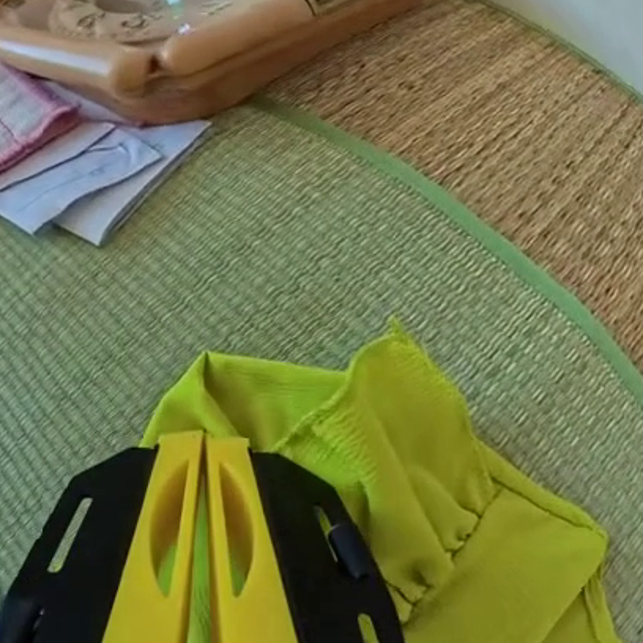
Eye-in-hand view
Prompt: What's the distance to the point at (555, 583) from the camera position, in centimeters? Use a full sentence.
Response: The depth of the point at (555, 583) is 15.2 centimeters.

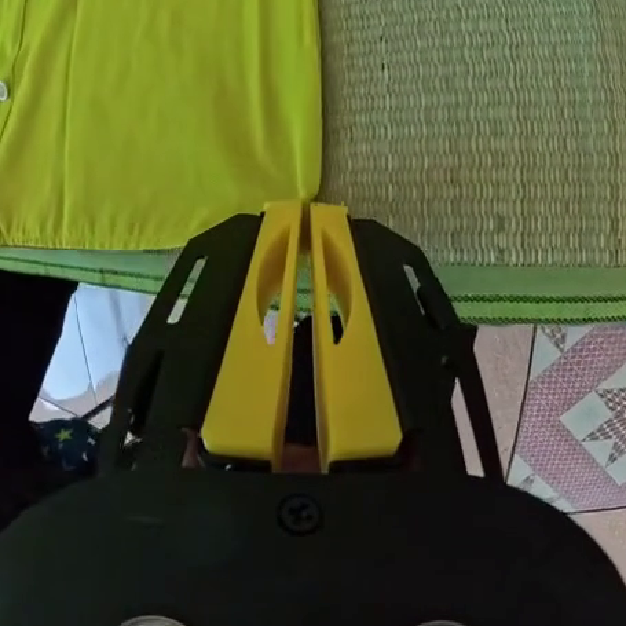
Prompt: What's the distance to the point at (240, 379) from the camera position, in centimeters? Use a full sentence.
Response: The depth of the point at (240, 379) is 7.3 centimeters.

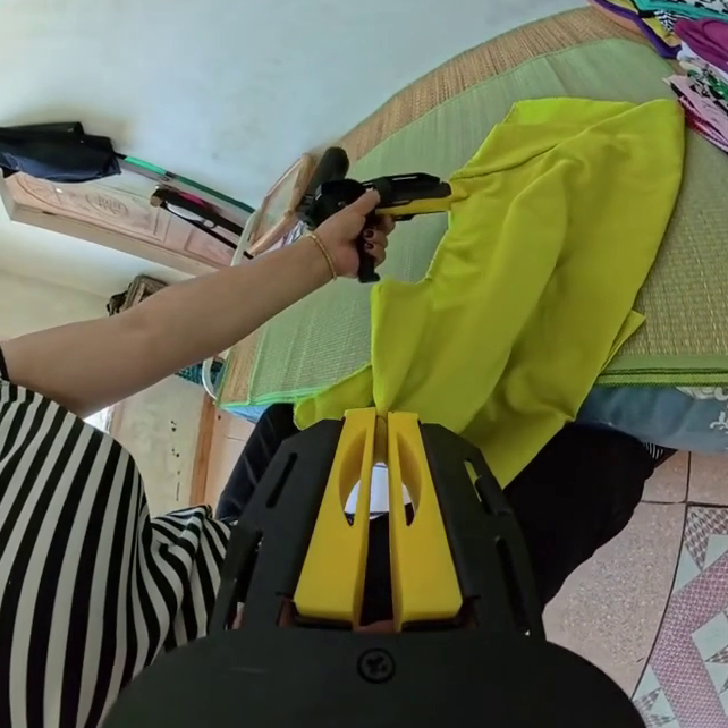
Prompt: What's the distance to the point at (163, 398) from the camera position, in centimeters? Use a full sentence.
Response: The depth of the point at (163, 398) is 273.6 centimeters.

